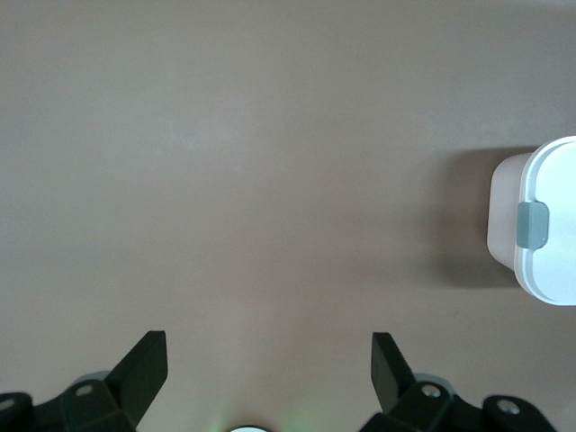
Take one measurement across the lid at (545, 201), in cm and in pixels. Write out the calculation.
Real size ≈ 22.5 cm
Edges: (545, 144), (545, 301)
Size in the image = 301 − 144 = 157 px
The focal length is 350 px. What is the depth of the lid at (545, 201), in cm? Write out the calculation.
Depth = focal length × real size ÷ size in the image = 350 × 22.5 ÷ 157 = 50.2 cm
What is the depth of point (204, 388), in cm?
70.3
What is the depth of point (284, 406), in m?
0.70
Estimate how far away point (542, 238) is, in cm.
47.8
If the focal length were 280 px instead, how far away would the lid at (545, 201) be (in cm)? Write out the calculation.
Depth = focal length × real size ÷ size in the image = 280 × 22.5 ÷ 157 = 40.1 cm
